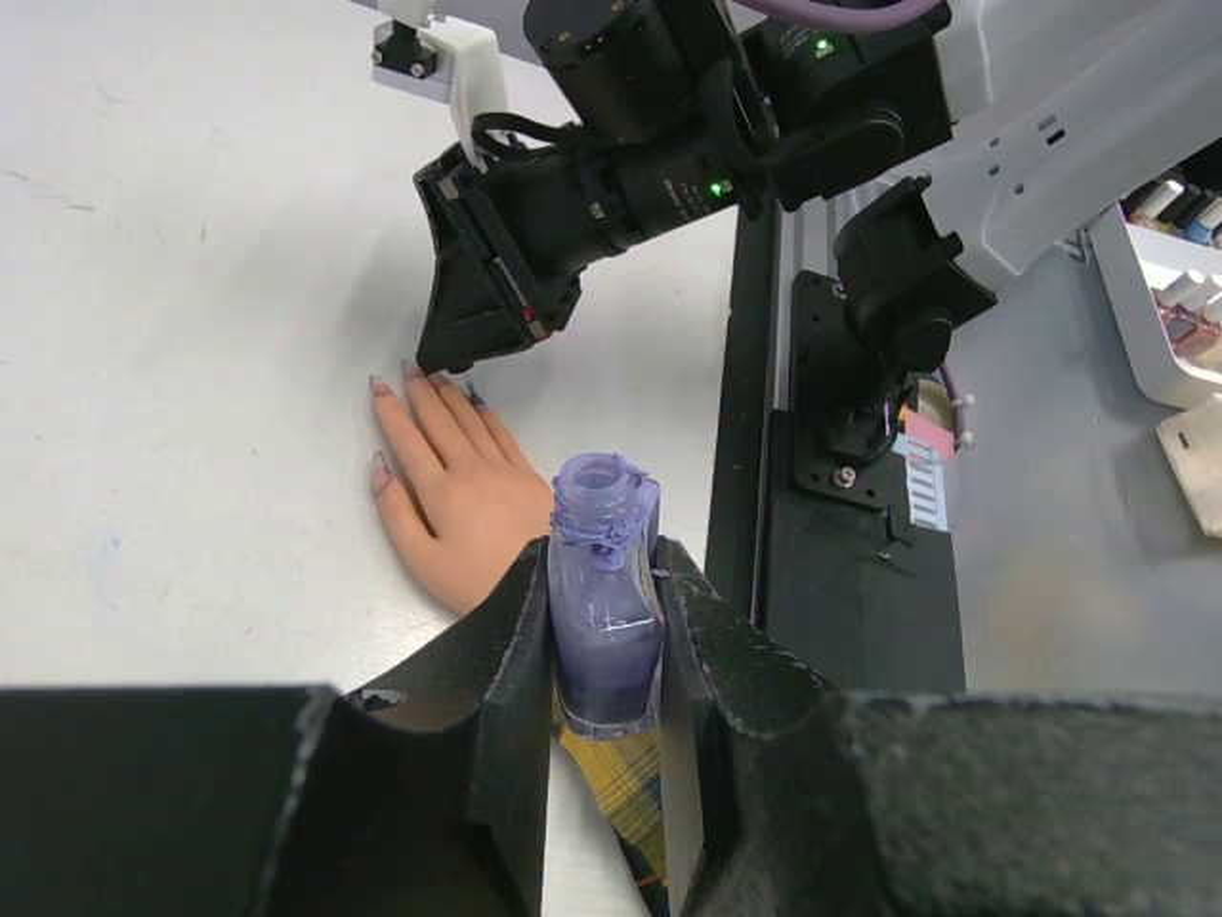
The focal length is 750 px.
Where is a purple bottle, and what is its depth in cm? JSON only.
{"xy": [608, 629], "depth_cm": 11.6}
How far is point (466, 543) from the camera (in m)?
0.37
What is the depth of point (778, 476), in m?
0.48
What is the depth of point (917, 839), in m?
0.03
